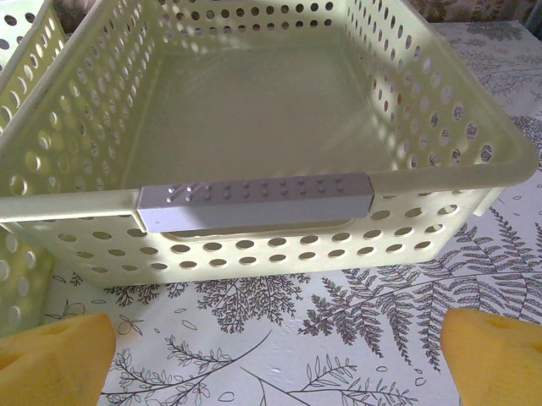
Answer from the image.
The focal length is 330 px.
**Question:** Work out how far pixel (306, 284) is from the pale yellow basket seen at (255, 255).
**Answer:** 0.038m

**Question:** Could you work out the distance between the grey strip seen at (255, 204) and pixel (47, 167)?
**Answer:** 0.113m

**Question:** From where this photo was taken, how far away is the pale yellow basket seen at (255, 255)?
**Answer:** 0.159m

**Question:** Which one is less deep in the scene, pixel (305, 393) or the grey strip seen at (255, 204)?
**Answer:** the grey strip seen at (255, 204)

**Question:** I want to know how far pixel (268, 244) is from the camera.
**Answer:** 0.152m

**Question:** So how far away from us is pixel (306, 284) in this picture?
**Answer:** 0.179m

